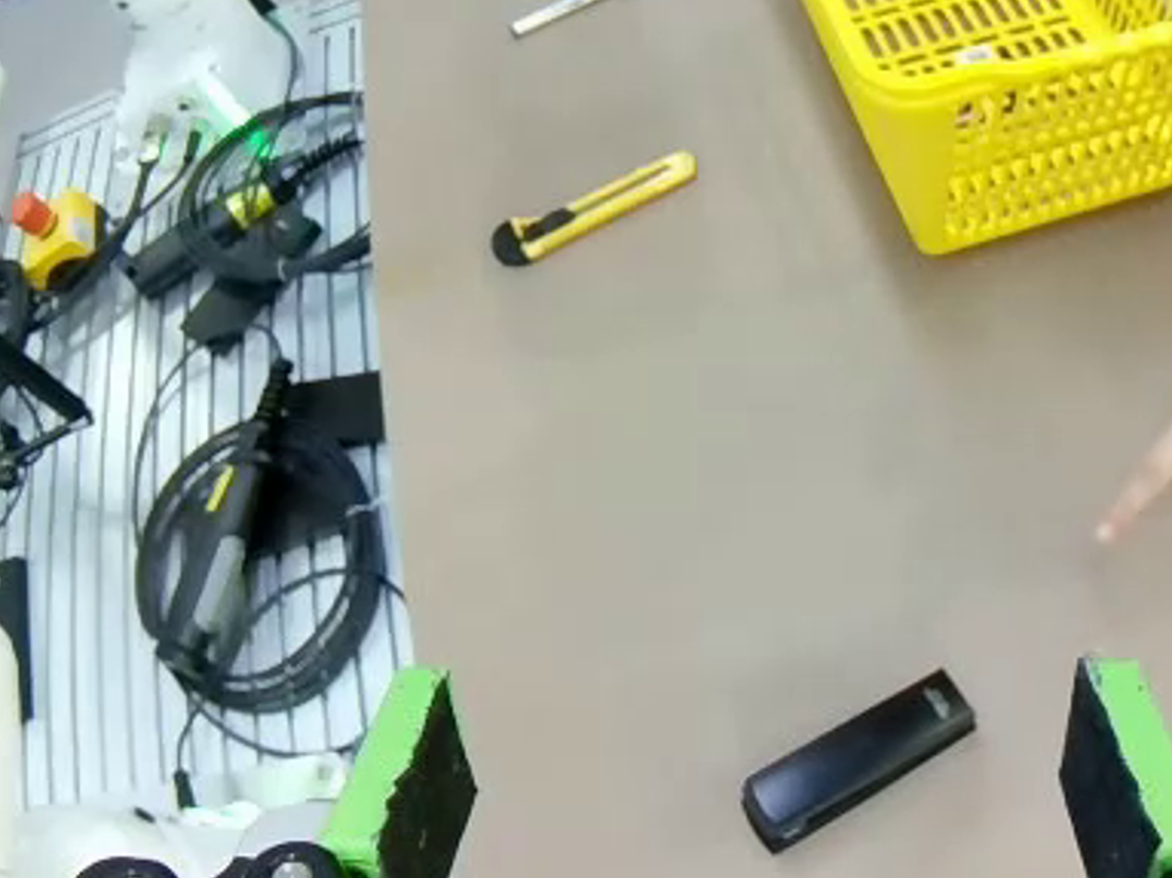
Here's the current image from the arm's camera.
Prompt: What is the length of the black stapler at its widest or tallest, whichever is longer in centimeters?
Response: The maximum extent of the black stapler is roughly 11.9 cm.

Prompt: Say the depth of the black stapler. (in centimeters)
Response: The estimated depth of the black stapler from the camera is 49.6 cm.

